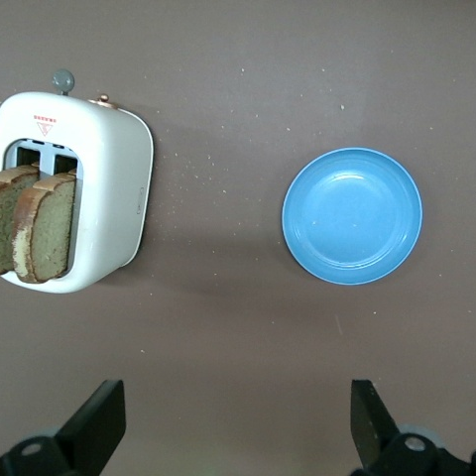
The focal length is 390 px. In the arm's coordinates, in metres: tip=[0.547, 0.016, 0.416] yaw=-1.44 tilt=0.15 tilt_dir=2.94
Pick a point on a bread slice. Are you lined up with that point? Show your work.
Bread slice: pixel (47, 226)
Spot straight below the gripper: (270, 218)
Offset right in the image ≈ -0.215 m
Offset up in the image ≈ 0.031 m (measured parallel to the ground, though from here the point appears below the landing spot)
Image right, in the arm's axes = (cos(yaw), sin(yaw)) = (cos(-1.44), sin(-1.44)) = (0.130, -0.991)
Image up, in the arm's axes = (-sin(yaw), cos(yaw)) = (0.991, 0.130)
Move = offset right × image right + offset up × image up = -0.215 × (0.130, -0.991) + 0.031 × (0.991, 0.130) = (0.003, 0.217) m
New position = tip + move = (0.547, 0.016) + (0.003, 0.217) = (0.550, 0.233) m
Distance to move = √(0.003² + 0.217²) = 0.217 m
Lined up (within 0.02 m)? 0.217 ≥ 0.02, so no
